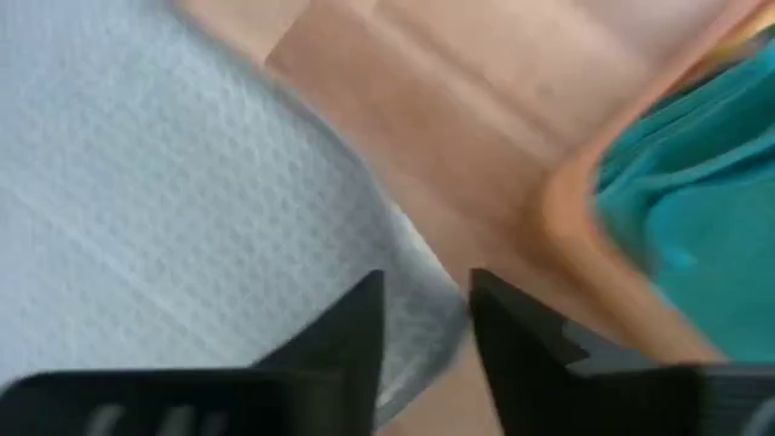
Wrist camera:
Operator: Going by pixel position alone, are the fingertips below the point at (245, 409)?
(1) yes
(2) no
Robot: (2)
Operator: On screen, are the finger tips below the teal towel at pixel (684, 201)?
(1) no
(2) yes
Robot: (2)
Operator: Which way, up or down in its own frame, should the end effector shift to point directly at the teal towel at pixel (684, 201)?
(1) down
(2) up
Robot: (2)
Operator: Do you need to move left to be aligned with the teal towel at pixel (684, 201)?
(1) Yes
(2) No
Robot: (2)
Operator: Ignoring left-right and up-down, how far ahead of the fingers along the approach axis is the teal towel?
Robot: 1.2 cm
